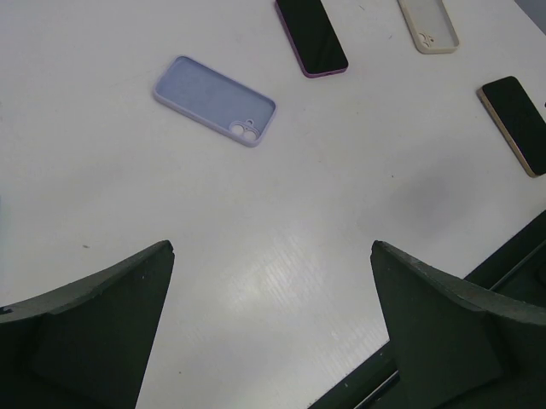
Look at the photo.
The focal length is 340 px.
quick check: the light blue case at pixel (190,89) left or right of the tool tip
Reply in plain English.
Answer: From what I can see, left.
How far apart sideways are the gripper tips and the purple phone, and in what direction (metres)? Reply in plain English.
Answer: Maybe 0.061 m to the right.
depth from camera for the light blue case
Answer in metres. Reply in plain English.
Answer: Roughly 0.432 m from the viewpoint.
If the end effector travels 0.71 m straight along where it's pointed, does it stop short of the purple phone?
Answer: Nope
